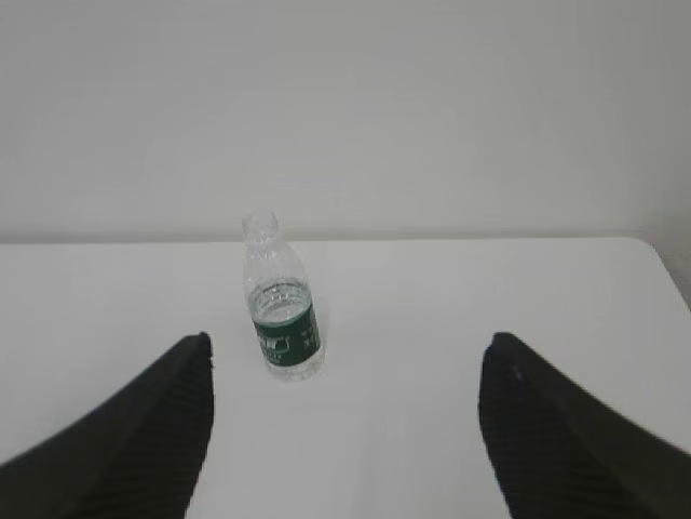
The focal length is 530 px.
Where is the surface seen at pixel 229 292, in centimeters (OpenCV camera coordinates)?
(-14.3, 6.4, 64.0)

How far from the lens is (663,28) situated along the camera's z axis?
515mm

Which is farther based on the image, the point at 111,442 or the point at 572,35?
the point at 572,35

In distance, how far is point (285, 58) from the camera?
570 mm

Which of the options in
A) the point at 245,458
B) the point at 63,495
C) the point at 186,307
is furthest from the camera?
the point at 186,307

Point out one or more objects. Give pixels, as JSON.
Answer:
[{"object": "Nongfu Spring water bottle", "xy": [282, 304]}]

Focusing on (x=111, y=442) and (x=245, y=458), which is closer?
(x=111, y=442)

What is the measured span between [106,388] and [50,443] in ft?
1.702

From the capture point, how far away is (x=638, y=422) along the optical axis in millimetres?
458

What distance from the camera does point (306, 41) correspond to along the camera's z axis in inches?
21.86

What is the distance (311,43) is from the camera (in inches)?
21.91

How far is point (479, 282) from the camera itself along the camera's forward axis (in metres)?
0.616

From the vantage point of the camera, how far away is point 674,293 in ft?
1.887

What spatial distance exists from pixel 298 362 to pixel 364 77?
0.308m

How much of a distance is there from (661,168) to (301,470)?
0.510 m

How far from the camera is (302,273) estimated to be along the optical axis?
0.485 metres

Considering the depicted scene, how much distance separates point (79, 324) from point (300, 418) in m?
0.302

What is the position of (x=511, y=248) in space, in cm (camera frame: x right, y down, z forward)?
(20.3, 1.0, 66.0)
